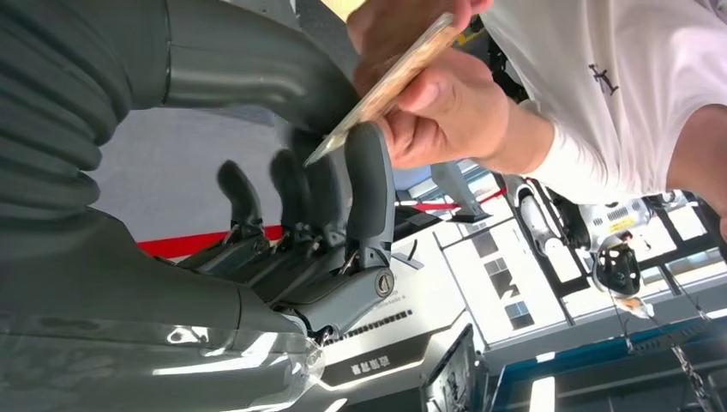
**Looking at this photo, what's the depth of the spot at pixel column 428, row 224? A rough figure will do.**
~1.2 metres.

